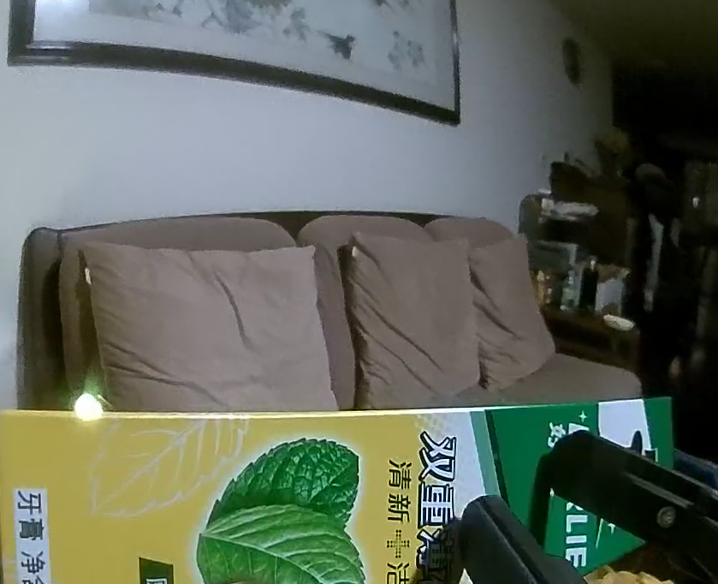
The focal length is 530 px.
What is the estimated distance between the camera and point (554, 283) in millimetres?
2298

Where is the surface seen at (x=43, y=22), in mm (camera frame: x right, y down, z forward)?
(-641, -620, 897)

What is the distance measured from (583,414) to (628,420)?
0.112 ft

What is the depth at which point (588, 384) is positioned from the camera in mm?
1720

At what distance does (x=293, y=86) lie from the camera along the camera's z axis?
1451 mm

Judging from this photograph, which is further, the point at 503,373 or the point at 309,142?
the point at 503,373

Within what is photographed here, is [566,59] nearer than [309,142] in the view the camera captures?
No

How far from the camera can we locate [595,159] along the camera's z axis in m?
3.57

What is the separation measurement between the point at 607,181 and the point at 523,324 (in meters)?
1.51

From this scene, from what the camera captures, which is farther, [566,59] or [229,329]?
[566,59]

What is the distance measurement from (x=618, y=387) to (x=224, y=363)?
142.0 cm

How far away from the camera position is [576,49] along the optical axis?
3.15 meters

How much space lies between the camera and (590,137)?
347.5 cm

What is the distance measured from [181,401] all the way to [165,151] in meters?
0.63

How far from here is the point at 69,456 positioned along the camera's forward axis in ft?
0.22

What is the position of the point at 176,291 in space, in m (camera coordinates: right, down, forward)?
(-0.348, -0.004, 0.973)

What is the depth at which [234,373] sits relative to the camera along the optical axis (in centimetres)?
99.7

